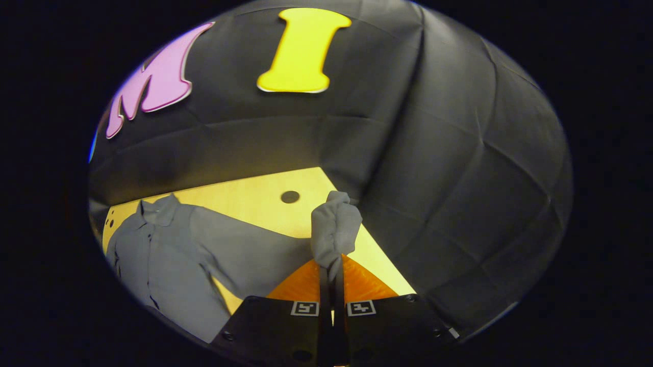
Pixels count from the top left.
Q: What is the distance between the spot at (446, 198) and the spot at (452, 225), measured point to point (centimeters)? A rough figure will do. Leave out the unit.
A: 11
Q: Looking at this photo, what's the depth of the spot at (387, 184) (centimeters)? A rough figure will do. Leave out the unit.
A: 57
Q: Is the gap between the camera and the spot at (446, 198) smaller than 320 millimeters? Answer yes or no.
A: no
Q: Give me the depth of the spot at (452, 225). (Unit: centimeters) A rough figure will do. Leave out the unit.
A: 42
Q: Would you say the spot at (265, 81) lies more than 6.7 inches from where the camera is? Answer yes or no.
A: yes
